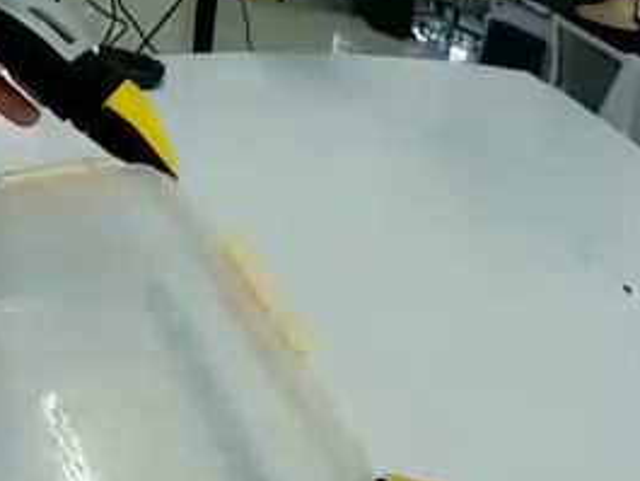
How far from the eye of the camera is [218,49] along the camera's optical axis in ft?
10.241

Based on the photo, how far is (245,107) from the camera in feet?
1.568

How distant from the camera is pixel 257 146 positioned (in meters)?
0.417

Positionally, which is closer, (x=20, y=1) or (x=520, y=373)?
(x=20, y=1)

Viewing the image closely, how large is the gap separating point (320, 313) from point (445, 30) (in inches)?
208.76

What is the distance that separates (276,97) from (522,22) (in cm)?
421.8

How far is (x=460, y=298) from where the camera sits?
325 mm

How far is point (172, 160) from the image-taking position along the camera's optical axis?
22.3 centimetres

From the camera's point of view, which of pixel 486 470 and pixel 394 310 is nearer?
pixel 486 470

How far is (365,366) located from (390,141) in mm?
291

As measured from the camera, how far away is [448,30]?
490.7 centimetres

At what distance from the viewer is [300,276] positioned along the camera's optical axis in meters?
0.299

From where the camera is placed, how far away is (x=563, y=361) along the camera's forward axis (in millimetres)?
304

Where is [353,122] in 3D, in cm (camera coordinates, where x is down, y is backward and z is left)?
(-11.8, -51.0, -3.8)

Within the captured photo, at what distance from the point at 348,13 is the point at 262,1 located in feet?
3.062

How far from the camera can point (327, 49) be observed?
12.178 feet

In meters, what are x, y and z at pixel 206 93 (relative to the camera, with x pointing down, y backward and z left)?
(-0.149, -0.489, 0.109)

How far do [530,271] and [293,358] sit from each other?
0.904 feet

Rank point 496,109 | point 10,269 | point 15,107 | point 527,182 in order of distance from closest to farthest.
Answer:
point 10,269, point 15,107, point 527,182, point 496,109

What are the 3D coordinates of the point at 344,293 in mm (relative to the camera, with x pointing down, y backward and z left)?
(31, -297, -15)

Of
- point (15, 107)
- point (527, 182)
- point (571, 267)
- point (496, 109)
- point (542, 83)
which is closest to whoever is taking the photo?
point (15, 107)

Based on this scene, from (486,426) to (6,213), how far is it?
0.818 ft

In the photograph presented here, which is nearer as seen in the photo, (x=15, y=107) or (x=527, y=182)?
(x=15, y=107)
